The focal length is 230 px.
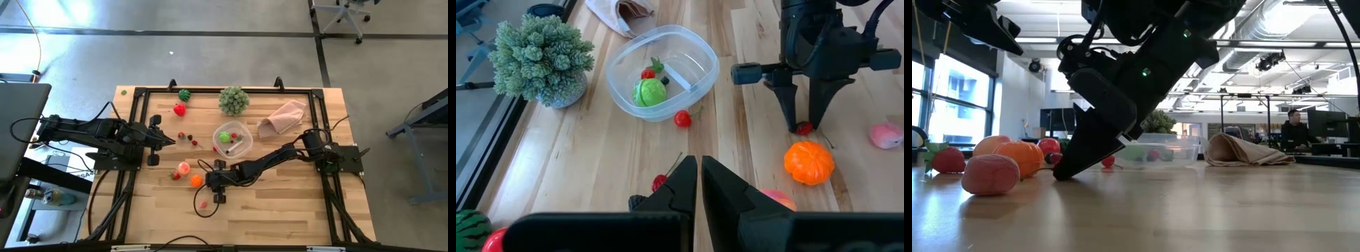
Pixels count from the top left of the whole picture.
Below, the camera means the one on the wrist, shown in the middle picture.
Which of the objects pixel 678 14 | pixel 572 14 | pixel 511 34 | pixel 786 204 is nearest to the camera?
pixel 786 204

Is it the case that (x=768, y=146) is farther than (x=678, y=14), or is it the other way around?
(x=678, y=14)

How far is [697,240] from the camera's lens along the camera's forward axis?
26.6 centimetres

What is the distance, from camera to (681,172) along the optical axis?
8.5cm

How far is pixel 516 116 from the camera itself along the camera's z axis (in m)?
0.424

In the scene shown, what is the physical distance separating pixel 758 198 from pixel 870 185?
0.938 feet

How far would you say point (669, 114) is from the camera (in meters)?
0.366

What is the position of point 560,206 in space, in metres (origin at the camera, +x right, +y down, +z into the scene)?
(-0.171, 0.111, 0.318)

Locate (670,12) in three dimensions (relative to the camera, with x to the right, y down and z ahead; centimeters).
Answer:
(-2.6, -26.8, 52.4)

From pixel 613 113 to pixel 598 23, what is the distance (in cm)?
29.6

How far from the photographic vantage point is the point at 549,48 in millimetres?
328

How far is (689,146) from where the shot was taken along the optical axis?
13.08 inches

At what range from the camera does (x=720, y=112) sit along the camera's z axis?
354mm

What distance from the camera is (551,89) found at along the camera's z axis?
350 millimetres

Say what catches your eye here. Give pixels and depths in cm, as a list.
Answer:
- watermelon [468, 229]: 29.7 cm

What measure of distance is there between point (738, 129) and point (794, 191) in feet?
0.360

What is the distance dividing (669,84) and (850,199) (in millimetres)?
306

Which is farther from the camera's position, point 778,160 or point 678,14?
point 678,14
